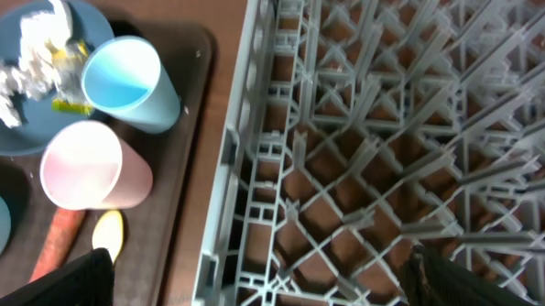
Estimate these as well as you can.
**Question:** Is the grey lattice plastic rack at (386, 157)'s pixel x-coordinate less than half the image width?
**Answer:** No

**Question:** If the image were rotated by four quarter turns, would the pale yellow spoon at (108, 230) sit on the left or right?
**Answer:** Left

